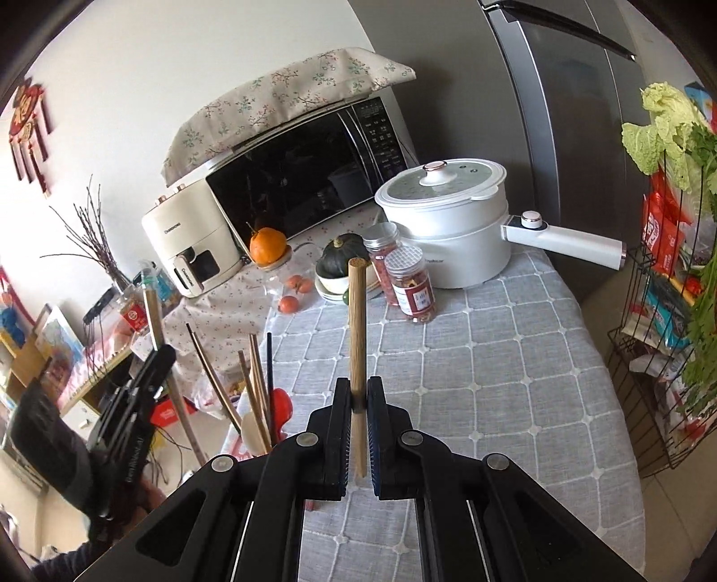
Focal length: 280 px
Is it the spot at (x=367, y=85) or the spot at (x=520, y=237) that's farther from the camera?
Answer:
the spot at (x=367, y=85)
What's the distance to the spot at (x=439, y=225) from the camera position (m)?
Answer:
0.37 meters
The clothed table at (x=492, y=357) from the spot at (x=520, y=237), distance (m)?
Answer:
0.19 meters
